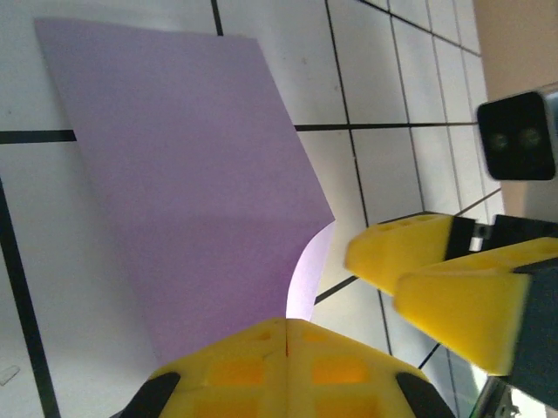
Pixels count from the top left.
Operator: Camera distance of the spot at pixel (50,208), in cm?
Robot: Approximately 11.2 cm.
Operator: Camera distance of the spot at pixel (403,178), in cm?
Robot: Approximately 29.1 cm.
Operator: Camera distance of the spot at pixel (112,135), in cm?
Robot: Approximately 12.8 cm.
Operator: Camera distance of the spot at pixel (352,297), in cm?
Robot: Approximately 22.5 cm.
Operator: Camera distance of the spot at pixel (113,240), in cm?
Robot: Approximately 12.5 cm.
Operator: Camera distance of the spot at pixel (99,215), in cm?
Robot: Approximately 12.2 cm.
